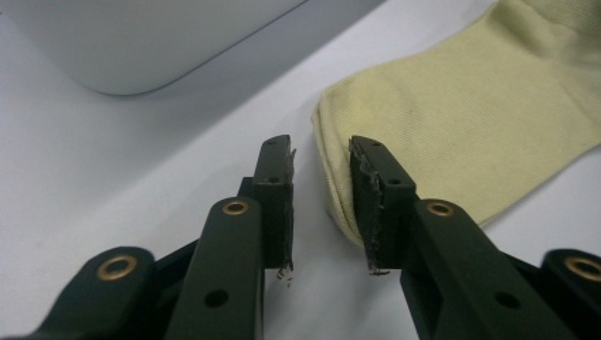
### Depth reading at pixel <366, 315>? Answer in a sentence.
Looking through the camera, pixel <366, 315> is about 9.8 centimeters away.

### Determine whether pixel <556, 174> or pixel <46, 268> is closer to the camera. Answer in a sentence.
Out of pixel <556, 174> and pixel <46, 268>, closest to the camera is pixel <46, 268>.

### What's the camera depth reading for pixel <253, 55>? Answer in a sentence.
Seen from the camera, pixel <253, 55> lies at a depth of 14.7 centimeters.

